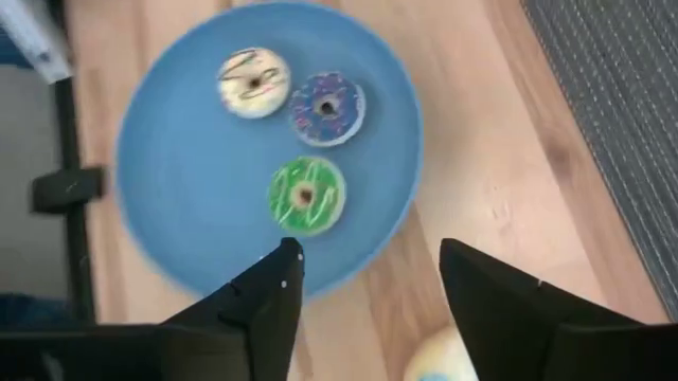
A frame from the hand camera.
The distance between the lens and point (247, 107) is 0.23 meters.
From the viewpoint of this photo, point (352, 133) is 0.21 meters away.
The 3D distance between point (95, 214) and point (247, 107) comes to 0.14 meters.
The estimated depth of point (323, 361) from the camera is 0.21 meters.
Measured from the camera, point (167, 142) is 0.24 meters away.
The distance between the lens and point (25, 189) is 0.26 meters.
